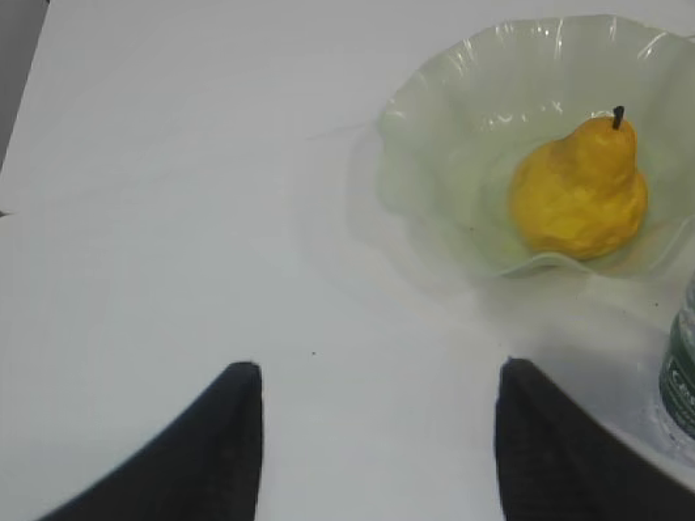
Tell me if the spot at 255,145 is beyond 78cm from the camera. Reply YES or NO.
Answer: NO
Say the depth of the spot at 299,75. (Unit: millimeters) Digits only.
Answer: 548
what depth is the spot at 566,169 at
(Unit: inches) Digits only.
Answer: 13.2
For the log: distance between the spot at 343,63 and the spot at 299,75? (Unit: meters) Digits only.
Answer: 0.039
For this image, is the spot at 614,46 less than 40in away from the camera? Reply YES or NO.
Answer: YES
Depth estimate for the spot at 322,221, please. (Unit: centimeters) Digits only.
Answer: 44.1
